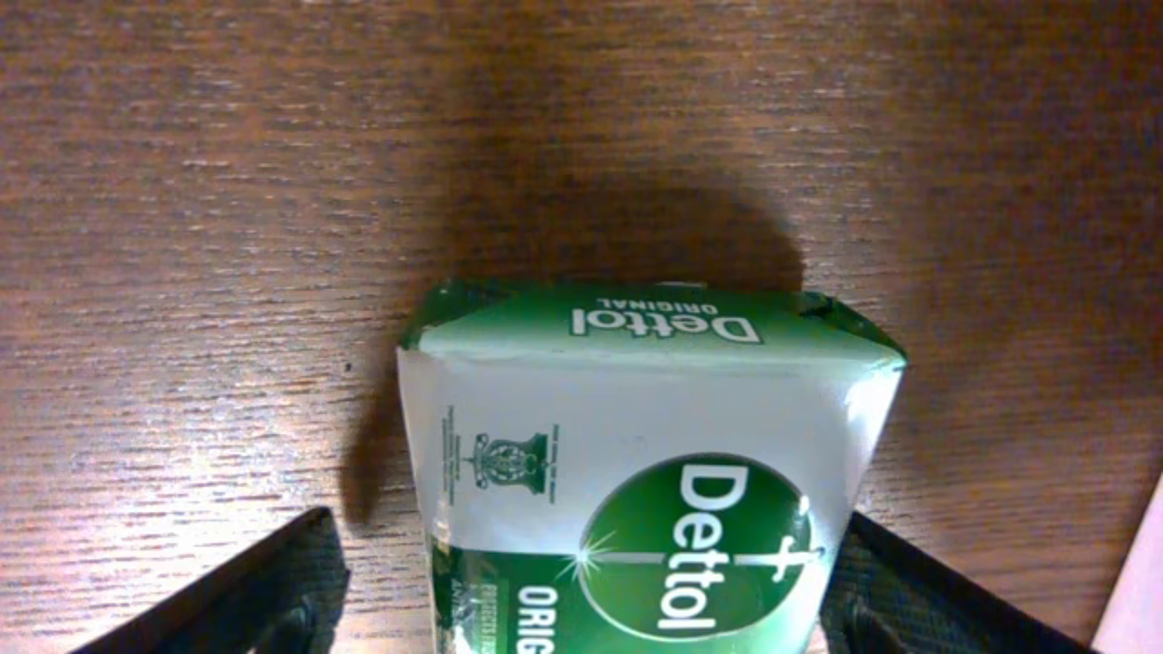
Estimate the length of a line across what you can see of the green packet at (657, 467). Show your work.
True size ~ 5.1 cm
Opposite edges: (413, 467), (865, 467)
Size in pixels = 865 - 413 = 452 px
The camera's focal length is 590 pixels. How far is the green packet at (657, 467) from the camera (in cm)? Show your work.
Distance = focal length * true size / size in pixels = 590 * 5.1 / 452 = 6.7 cm
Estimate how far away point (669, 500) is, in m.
0.066
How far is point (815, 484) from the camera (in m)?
0.067
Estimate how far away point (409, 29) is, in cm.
7.1
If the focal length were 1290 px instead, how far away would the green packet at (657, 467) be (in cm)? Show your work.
Distance = focal length * true size / size in pixels = 1290 * 5.1 / 452 = 14.6 cm
